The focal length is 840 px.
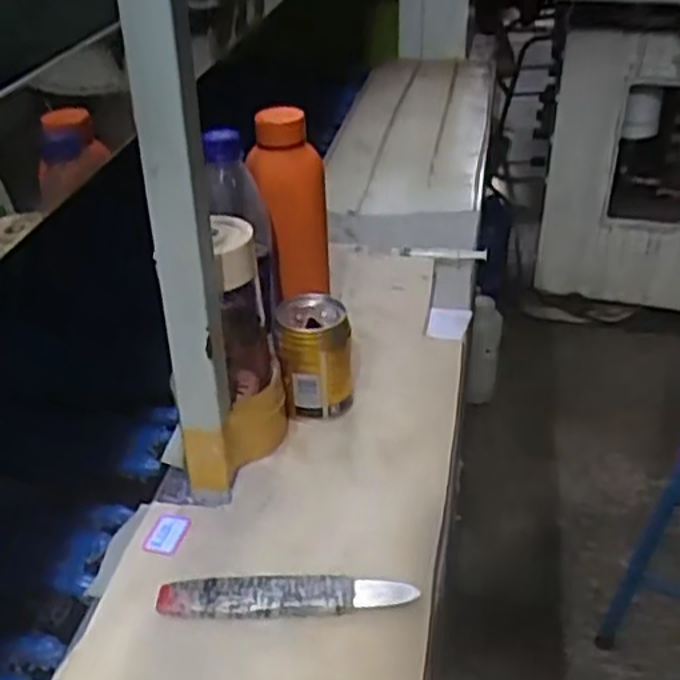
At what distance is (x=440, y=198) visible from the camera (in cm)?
108.4

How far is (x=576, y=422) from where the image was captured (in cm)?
191.0

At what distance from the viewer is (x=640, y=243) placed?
6.487 ft

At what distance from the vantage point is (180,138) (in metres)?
0.482

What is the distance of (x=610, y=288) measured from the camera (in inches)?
81.49

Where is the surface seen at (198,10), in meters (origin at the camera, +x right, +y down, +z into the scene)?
(-0.237, -0.549, 1.402)

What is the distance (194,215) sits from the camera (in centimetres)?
50.3

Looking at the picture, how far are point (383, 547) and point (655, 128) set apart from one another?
166.3cm

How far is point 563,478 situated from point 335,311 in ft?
3.717

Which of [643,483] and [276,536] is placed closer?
[276,536]

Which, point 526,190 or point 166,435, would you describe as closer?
point 166,435

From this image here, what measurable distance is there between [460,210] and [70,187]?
0.553 m

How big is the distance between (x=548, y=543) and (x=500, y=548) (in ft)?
0.307

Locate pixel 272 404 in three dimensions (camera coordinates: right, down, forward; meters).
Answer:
(-0.053, 0.051, 0.657)

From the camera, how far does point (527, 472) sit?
5.675ft

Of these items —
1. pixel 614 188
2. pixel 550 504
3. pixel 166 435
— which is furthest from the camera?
pixel 614 188

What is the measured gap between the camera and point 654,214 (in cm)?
207.9

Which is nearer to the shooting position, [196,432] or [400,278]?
[196,432]

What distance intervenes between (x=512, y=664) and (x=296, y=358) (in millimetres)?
885

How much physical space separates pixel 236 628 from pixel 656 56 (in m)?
1.593

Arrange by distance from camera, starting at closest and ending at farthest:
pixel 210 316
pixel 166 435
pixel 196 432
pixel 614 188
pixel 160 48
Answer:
1. pixel 160 48
2. pixel 210 316
3. pixel 196 432
4. pixel 166 435
5. pixel 614 188

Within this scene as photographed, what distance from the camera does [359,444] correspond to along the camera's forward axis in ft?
2.279

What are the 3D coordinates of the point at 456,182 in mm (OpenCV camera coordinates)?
(160, -217, 1166)
